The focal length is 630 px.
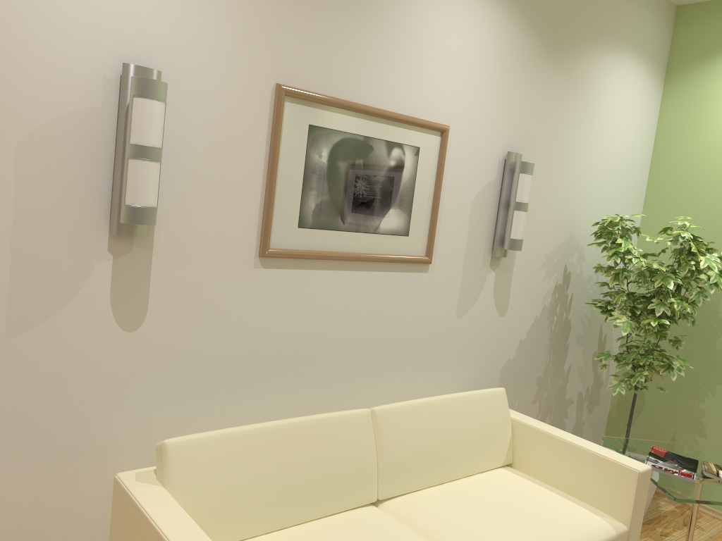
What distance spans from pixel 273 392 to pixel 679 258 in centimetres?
257

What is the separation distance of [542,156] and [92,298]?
259 centimetres

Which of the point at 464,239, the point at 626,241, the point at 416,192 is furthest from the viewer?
the point at 626,241

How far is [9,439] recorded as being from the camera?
208 centimetres

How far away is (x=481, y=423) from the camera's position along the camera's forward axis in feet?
10.0

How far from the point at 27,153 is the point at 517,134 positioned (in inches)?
97.2

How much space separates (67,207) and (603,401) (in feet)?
12.7

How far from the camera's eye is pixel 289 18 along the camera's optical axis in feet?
8.12

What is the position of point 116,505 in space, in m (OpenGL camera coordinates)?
(-0.82, -0.79, -2.10)

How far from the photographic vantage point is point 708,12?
4.17 m

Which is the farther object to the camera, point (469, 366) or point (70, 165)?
point (469, 366)

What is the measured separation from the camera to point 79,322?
2.16 metres

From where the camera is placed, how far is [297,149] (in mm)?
2595

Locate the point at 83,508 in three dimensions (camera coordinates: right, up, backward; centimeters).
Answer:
(-101, -87, -227)

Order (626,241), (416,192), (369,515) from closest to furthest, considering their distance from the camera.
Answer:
(369,515)
(416,192)
(626,241)

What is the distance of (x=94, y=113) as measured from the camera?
2.08 m

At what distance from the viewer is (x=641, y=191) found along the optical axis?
14.5 feet

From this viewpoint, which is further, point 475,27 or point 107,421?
point 475,27

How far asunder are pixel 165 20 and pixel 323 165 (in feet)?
2.76

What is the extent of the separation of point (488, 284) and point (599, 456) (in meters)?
1.08

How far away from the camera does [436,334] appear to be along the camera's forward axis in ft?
10.9

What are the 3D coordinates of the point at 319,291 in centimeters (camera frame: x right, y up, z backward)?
(-19, -10, -278)

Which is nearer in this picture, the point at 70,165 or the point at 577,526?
the point at 70,165
